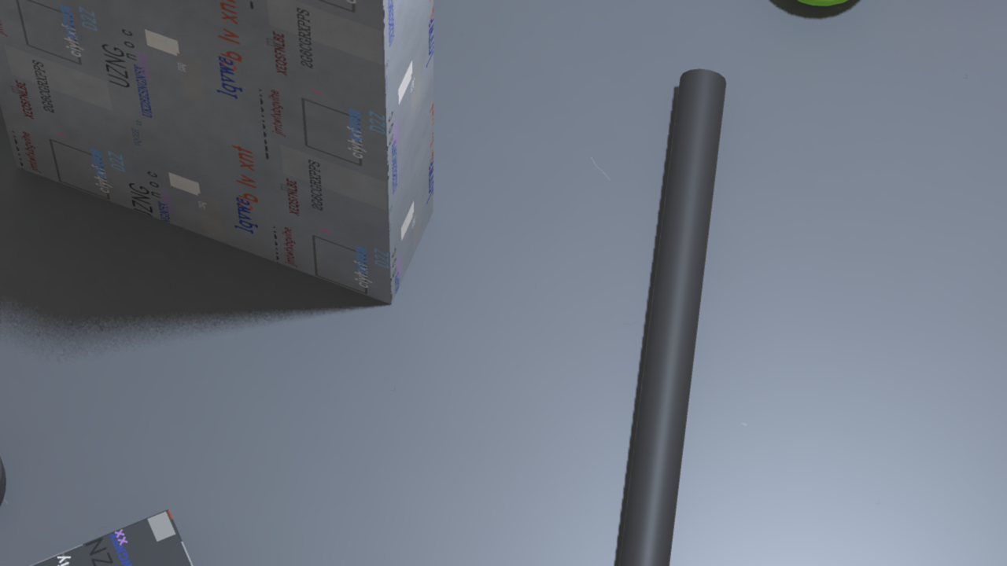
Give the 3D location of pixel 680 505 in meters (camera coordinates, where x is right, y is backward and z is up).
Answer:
(0.090, -1.585, -0.113)

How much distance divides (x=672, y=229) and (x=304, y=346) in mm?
200

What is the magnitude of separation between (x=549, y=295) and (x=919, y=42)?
0.832 feet

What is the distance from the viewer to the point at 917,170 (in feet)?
5.473

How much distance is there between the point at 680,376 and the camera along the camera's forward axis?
1589mm

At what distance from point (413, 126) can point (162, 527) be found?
0.236 metres

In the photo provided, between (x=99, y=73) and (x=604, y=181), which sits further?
(x=604, y=181)

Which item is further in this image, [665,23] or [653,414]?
[665,23]

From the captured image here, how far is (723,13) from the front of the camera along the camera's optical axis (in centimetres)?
170.6

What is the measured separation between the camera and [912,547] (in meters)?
1.578

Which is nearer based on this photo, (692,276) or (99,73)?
(99,73)

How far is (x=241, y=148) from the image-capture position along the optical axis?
60.24 inches

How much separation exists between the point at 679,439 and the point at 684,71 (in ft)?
0.735

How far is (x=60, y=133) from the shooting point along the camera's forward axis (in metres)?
1.597

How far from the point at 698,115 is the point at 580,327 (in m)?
0.130

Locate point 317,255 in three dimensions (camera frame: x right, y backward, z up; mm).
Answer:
(-96, -1608, 14)

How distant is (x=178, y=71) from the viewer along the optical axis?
4.857ft

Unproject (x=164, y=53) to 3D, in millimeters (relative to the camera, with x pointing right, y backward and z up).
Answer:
(-159, -1469, 108)

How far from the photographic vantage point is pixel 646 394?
1.588 m

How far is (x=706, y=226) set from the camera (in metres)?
1.630

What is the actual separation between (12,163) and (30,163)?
0.017 metres
